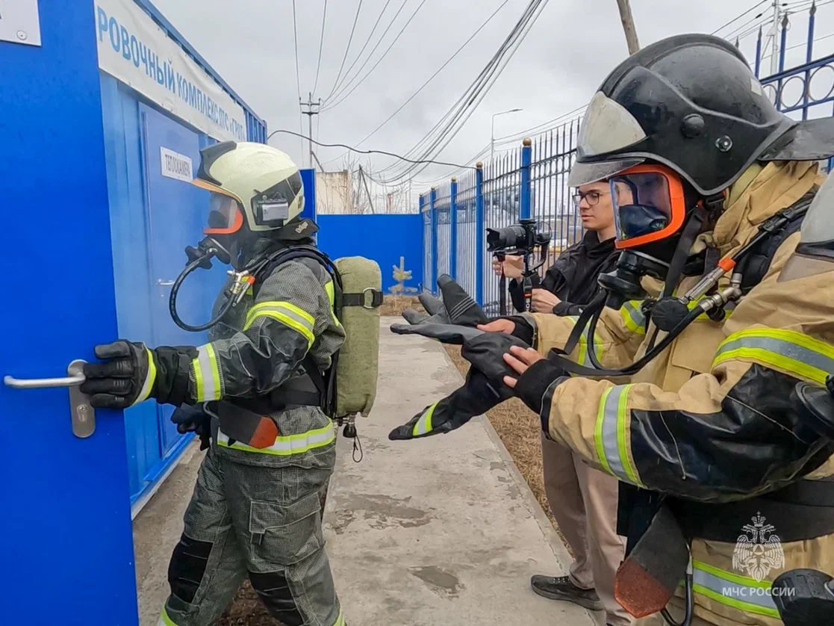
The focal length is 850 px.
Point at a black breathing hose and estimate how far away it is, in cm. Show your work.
Pixel: (644, 356)
Edges: (568, 370), (703, 311)
Size in the image = √((703 - 568)² + (370 - 311)²) = 147 px
Physical size ≈ 27.3 cm
Distance = focal length · physical size / size in the image = 850 · 27.3 / 147 = 157.9 cm
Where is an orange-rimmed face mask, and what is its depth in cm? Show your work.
Pixel: (646, 205)
Edges: (632, 247), (661, 165)
Size in the image = √((661 - 632)² + (247 - 165)²) = 87 px
Physical size ≈ 17.3 cm
Distance = focal length · physical size / size in the image = 850 · 17.3 / 87 = 169.0 cm
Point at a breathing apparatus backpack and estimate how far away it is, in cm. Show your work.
Pixel: (358, 331)
Edges: (325, 254), (355, 434)
Size in the image = √((355 - 325)² + (434 - 254)²) = 182 px
Physical size ≈ 52.3 cm
Distance = focal length · physical size / size in the image = 850 · 52.3 / 182 = 244.3 cm
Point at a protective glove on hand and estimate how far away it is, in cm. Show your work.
Pixel: (475, 384)
Edges: (417, 438), (497, 334)
Size in the image = √((497 - 417)² + (438 - 334)²) = 131 px
Physical size ≈ 26.2 cm
Distance = focal length · physical size / size in the image = 850 · 26.2 / 131 = 170.0 cm
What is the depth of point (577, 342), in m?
1.967
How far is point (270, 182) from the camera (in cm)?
227.2
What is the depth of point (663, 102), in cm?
168.4
